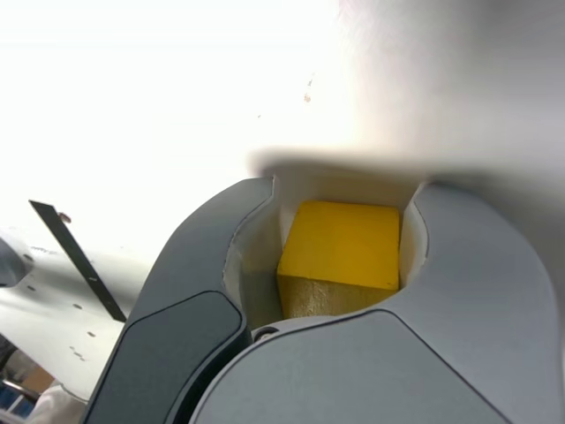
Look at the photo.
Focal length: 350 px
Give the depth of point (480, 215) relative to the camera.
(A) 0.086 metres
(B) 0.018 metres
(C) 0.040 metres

A

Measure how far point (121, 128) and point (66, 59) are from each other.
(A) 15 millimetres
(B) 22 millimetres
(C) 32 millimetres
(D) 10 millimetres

C

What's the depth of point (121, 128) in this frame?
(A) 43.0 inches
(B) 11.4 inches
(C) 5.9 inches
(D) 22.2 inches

C

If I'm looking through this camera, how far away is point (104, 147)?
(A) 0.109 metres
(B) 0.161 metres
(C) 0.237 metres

B

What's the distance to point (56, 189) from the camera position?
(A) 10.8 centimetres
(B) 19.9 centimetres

B

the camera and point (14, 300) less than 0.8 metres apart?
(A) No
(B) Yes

B

